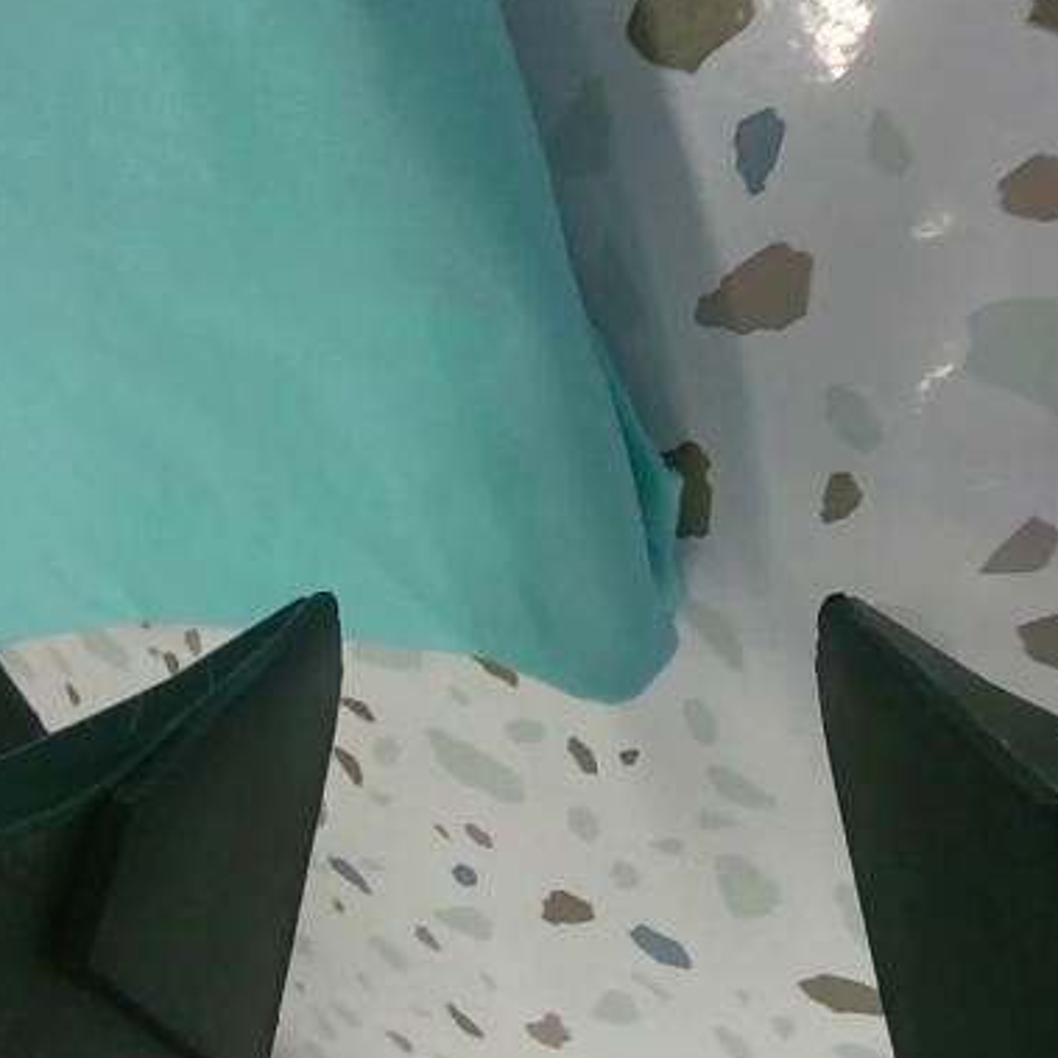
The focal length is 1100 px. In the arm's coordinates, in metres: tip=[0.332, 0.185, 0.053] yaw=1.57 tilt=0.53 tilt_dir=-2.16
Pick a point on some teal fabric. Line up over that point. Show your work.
Teal fabric: pixel (280, 358)
Spot straight below the gripper: (698, 459)
Error right in the picture ≈ -0.068 m
Error up in the picture ≈ 0.012 m
Picture right, in the arm's axes = (cos(yaw), sin(yaw)) = (cos(1.57), sin(1.57)) = (0.001, 1.000)
Picture up, in the arm's axes = (-sin(yaw), cos(yaw)) = (-1.000, 0.001)
Move = error right × picture right + error up × picture up = -0.068 × (0.001, 1.000) + 0.012 × (-1.000, 0.001) = (-0.012, -0.068) m
New position = tip + move = (0.332, 0.185) + (-0.012, -0.068) = (0.320, 0.117) m
Distance to move = √((-0.012)² + (-0.068)²) = 0.069 m
Lined up already (within 0.02 m)? 0.069 ≥ 0.02, so no
